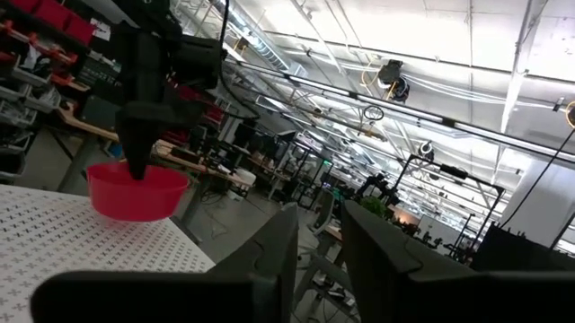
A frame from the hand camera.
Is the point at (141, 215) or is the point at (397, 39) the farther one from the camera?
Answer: point at (397, 39)
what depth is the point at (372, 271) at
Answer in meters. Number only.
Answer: 0.07
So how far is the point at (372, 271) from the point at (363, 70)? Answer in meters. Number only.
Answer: 4.79
